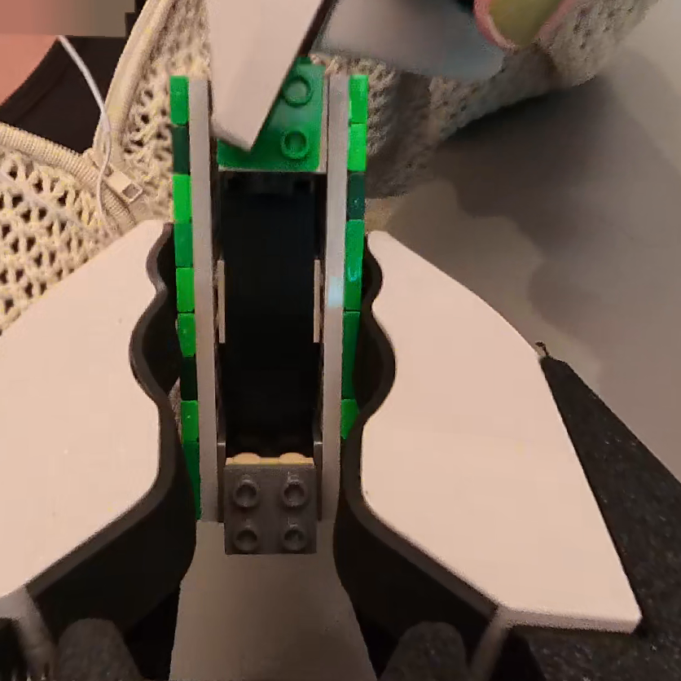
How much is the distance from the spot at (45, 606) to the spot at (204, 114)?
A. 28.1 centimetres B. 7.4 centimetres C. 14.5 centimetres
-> B.
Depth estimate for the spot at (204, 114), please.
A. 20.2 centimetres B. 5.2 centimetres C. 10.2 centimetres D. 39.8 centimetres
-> C.
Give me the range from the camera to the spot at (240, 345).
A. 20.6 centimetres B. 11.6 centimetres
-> B.
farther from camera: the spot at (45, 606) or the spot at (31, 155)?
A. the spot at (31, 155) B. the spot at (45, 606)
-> A.
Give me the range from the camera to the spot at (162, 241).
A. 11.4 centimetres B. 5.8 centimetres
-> A.
